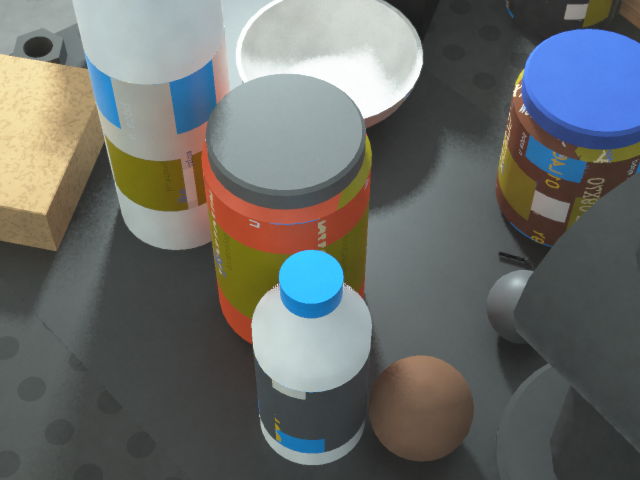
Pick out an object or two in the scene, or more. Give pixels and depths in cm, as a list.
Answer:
- ball (421, 408): 60.5 cm
- jar (569, 131): 64.3 cm

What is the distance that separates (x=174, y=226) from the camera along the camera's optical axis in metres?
0.708

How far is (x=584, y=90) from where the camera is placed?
0.656m

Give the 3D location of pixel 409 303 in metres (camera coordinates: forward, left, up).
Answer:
(0.706, -0.054, -0.038)

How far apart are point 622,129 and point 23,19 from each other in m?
1.404

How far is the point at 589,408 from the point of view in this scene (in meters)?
0.536

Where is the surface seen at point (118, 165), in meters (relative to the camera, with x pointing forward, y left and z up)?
(0.679, 0.117, 0.043)

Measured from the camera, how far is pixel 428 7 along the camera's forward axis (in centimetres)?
81.4

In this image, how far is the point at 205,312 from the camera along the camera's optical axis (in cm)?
70.2

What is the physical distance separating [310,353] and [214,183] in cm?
9.9

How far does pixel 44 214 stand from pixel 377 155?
219mm

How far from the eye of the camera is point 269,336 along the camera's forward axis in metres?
0.565

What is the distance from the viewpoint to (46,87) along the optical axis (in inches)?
29.71

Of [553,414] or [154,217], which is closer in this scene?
[553,414]

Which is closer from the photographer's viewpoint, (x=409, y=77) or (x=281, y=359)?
(x=281, y=359)

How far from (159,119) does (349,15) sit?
233 millimetres

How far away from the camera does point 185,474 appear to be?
25.27 inches

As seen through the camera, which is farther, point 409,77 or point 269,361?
point 409,77
